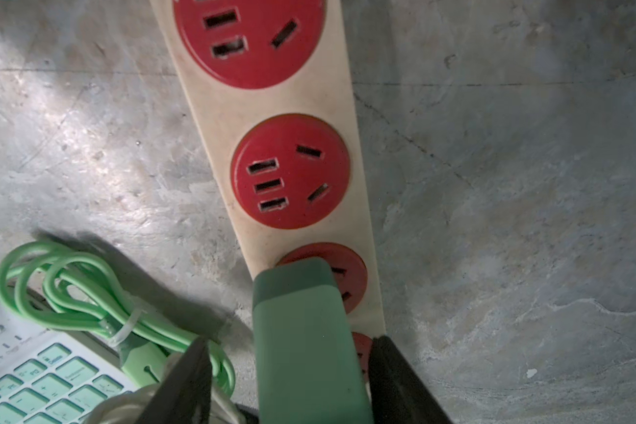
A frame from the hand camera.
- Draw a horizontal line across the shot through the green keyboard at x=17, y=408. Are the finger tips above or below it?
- In the shot, the finger tips are above the green keyboard at x=17, y=408.
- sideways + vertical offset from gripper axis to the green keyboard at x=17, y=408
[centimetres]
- To center the green keyboard at x=17, y=408 on the tool axis, the gripper moves 14.2 centimetres left and 9.6 centimetres down.
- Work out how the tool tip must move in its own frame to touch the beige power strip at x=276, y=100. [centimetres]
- It's 0.2 centimetres left, 6.4 centimetres up and 2.4 centimetres forward in the gripper's frame.
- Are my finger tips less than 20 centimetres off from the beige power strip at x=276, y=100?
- yes
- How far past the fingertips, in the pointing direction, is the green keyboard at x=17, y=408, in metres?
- Looks like 0.040 metres.
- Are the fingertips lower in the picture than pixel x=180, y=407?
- No.
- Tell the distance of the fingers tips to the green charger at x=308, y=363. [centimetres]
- Distance is 1.6 centimetres.
